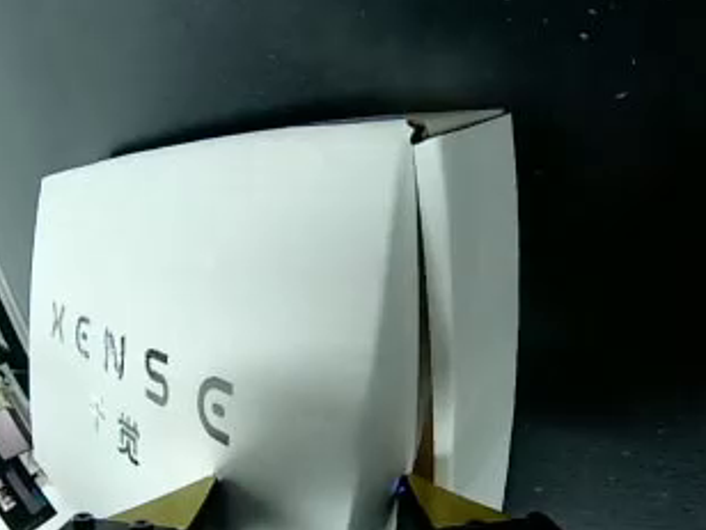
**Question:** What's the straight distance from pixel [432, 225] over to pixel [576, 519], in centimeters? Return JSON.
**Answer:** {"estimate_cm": 11.6}

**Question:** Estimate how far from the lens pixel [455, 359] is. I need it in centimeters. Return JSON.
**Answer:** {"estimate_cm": 9.5}

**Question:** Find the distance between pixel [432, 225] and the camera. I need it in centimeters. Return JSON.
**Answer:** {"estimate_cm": 8.7}

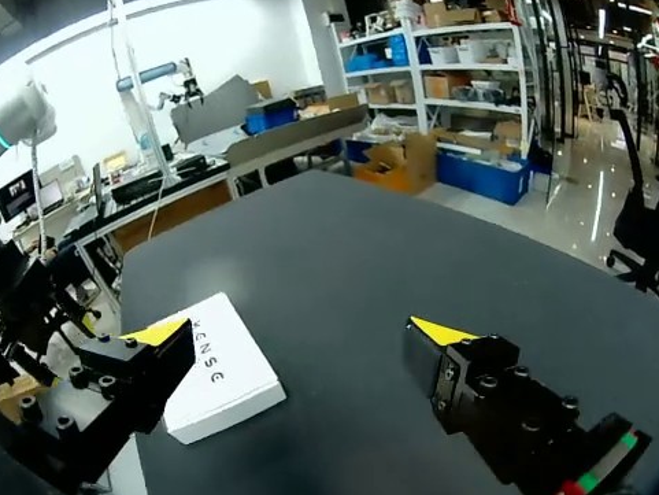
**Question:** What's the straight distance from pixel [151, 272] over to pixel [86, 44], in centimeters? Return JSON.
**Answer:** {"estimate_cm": 345.4}

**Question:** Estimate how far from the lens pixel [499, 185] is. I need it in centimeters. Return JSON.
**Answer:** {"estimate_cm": 198.0}

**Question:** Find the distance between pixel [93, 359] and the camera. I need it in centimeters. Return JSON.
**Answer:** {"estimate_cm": 5.9}

